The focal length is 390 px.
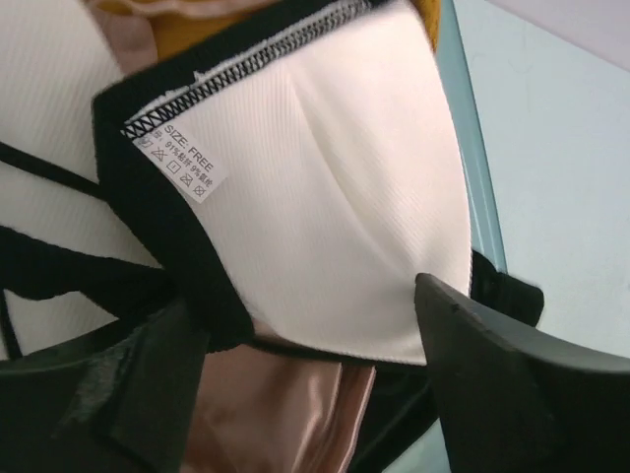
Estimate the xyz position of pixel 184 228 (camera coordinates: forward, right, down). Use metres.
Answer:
(0.109, -0.037, -0.001)

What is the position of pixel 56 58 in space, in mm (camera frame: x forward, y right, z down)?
(105, -71, -48)

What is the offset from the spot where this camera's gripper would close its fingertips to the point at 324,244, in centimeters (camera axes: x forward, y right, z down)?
(-2.2, 0.4, -1.4)

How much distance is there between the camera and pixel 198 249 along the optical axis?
0.362 feet

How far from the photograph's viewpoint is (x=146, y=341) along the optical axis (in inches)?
3.56

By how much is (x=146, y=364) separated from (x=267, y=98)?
0.258 ft

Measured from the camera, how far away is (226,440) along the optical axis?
0.491 feet

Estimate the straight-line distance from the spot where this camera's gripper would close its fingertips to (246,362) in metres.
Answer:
0.04

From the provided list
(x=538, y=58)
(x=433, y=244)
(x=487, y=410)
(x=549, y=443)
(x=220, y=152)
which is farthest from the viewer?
(x=538, y=58)

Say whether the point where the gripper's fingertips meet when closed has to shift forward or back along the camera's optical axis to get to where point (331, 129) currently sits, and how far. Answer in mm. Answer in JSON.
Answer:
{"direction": "back", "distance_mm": 26}

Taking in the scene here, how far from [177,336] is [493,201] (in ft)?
0.97

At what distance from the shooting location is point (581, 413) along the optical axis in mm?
57

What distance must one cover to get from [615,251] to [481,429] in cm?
46.4

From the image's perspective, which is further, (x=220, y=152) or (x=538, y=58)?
(x=538, y=58)

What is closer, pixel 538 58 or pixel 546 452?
pixel 546 452

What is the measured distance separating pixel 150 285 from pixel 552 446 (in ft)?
0.35

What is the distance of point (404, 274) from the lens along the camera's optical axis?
5.48 inches

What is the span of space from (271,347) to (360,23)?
0.397ft

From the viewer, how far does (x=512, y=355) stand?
7.6 cm

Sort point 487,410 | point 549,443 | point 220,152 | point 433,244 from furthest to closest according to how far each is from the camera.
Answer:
point 433,244 > point 220,152 > point 487,410 > point 549,443

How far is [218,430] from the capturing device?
14.9cm

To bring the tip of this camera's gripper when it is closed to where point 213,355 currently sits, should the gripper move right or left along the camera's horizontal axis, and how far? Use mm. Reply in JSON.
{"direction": "left", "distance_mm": 38}

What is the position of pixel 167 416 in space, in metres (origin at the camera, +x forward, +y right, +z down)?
(0.103, -0.040, 0.050)

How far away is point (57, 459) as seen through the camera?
64mm

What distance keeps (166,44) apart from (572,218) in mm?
408

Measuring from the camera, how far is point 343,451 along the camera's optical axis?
0.15 m
